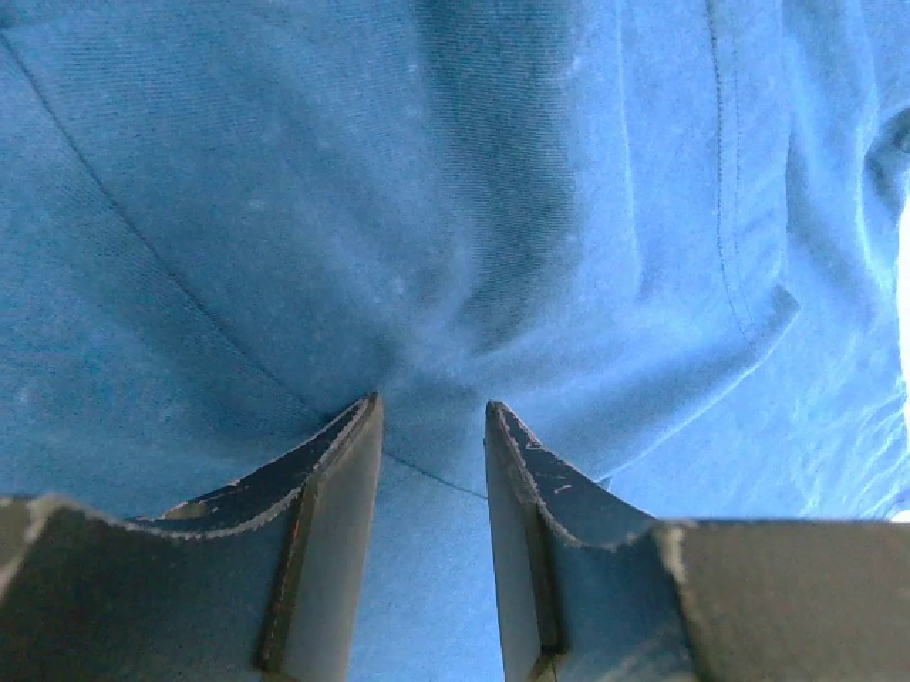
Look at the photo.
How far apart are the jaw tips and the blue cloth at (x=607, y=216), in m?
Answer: roughly 0.073 m
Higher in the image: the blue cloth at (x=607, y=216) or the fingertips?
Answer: the blue cloth at (x=607, y=216)
